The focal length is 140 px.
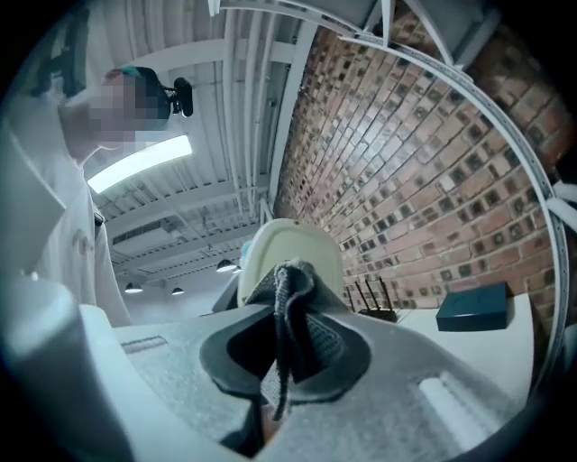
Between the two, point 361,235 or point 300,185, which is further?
point 300,185

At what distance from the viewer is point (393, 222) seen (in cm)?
53.2

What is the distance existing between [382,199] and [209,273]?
499.3 cm

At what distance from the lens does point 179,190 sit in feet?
6.243

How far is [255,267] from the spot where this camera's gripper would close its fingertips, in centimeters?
3.4

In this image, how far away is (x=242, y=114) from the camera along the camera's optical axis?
1.267m

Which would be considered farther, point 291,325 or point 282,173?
point 282,173

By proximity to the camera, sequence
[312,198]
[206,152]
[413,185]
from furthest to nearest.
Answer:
[206,152] > [312,198] > [413,185]

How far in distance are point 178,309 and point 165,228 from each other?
3093mm

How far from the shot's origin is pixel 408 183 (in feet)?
1.374

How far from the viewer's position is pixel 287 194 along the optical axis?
1627 millimetres

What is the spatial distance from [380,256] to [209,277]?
15.943 feet

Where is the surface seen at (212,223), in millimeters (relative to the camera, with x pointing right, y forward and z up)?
(-1922, 3115, 212)

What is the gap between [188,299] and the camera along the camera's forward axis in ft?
11.756

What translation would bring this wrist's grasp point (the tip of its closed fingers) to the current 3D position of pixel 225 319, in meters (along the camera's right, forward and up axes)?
(-0.030, -0.040, 0.003)

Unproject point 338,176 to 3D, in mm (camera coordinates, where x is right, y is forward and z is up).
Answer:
(300, 779, 342)

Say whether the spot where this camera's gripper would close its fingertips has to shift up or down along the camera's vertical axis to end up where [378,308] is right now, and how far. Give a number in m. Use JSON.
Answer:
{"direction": "down", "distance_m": 0.366}

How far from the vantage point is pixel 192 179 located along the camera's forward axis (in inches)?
72.50

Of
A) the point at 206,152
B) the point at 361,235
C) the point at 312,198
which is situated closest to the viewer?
the point at 361,235

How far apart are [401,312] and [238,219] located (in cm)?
365.9

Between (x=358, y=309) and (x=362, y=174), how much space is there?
93.8cm

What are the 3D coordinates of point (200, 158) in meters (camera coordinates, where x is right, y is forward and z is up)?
(-1.268, 1.599, 1.046)

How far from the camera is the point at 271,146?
1.916 meters

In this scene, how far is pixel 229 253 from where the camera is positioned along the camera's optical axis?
4406 mm

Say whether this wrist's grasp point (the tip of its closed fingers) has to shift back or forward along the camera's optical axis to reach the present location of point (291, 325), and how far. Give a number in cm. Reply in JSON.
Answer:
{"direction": "back", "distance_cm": 2.1}

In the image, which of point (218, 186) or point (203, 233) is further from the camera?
point (203, 233)

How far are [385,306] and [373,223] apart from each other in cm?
50.3
